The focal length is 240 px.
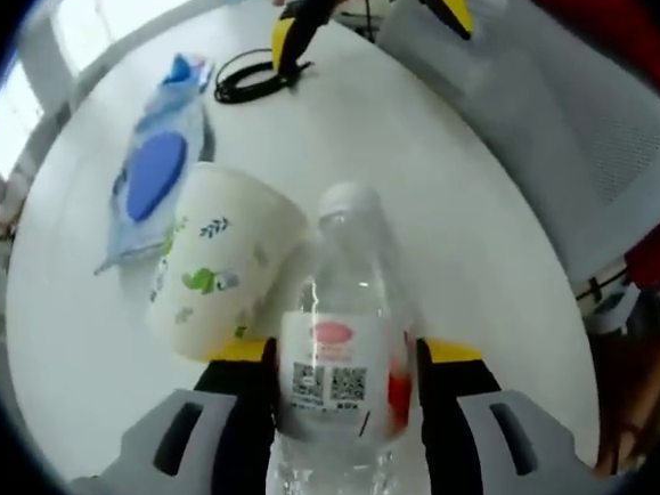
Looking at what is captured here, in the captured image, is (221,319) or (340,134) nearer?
(221,319)

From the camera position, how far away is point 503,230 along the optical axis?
0.477 ft

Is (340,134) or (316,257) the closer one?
(316,257)

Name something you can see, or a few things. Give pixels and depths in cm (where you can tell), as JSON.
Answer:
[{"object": "clear water bottle", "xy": [341, 381]}, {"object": "grey mesh chair", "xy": [563, 119]}, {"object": "coiled black cable", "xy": [244, 74]}, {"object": "paper cup", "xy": [216, 274], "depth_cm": 9.1}]

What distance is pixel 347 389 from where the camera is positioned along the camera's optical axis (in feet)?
0.232

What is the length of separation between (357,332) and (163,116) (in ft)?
1.013

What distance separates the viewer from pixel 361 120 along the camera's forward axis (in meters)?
0.196

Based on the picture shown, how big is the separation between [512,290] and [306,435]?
150 mm

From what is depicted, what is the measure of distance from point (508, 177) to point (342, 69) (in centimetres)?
23.1

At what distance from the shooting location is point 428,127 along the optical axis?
0.191 m

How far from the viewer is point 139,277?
5.81 inches

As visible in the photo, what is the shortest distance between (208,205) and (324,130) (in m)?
0.140

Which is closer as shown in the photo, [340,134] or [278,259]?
[278,259]

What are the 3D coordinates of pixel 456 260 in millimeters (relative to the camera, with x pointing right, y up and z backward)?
(81, -9, -140)

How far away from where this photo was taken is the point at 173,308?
0.085 meters

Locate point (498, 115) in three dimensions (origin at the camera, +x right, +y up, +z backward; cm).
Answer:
(17.1, 13.4, -17.5)

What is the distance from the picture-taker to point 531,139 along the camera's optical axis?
0.150 metres

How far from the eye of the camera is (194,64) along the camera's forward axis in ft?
0.951
